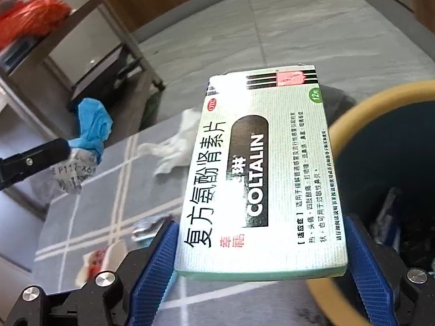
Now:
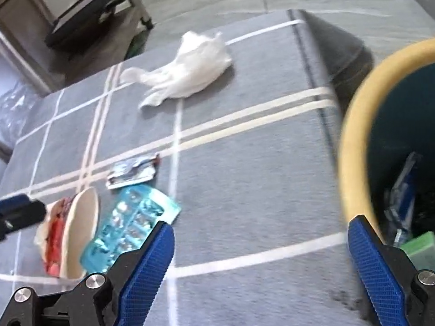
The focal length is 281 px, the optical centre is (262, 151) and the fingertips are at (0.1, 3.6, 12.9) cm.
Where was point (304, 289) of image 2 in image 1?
[278, 308]
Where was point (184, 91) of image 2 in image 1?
[188, 160]
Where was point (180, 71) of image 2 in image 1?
[183, 144]
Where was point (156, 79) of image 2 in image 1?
[165, 151]
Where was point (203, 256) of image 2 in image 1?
[207, 287]
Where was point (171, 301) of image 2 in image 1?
[183, 322]
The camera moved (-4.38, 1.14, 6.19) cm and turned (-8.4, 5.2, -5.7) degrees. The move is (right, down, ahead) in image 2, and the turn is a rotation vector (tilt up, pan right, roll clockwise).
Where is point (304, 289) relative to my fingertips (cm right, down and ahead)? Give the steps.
Same point in image 1: (278, 308)
Lens distortion: too large to triangulate
Depth by eye: about 15.7 cm
Right of the camera: about 2.6 cm
Down from the camera: about 8.5 cm
From the fingertips = (right, down, depth) - fingertips = (2.6, 8.5, 15.7) - (0.1, 3.6, 12.9) = (2.5, 4.9, 2.8) cm
Would the fingertips close on that exact spot? no
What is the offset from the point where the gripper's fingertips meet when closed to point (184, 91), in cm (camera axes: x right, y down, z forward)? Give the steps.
Same point in image 1: (188, 160)
Lens distortion: small
Corrected for the turn = (188, 160) rotated by (8.4, -5.2, 5.7) degrees = (161, 109)
Disparity in x = 161 - 184 = -23 px
Pixels from centre = 161 - 262 = -101 px
Depth = (focal length * move right - pixels from centre * move ahead) / disparity = (281 * (-4.38) - (-101) * 6.19) / (-23) = (-1230.78 - (-625.19)) / (-23) = -605.59 / (-23) = 26.3 cm
Right of the camera: about -7.6 cm
Down from the camera: about -5.8 cm
From the fingertips = (right, down, depth) - fingertips = (-7.6, -5.8, 26.3) - (0.1, 3.6, 12.9) = (-7.7, -9.4, 13.4) cm
Would the fingertips close on that exact spot? no
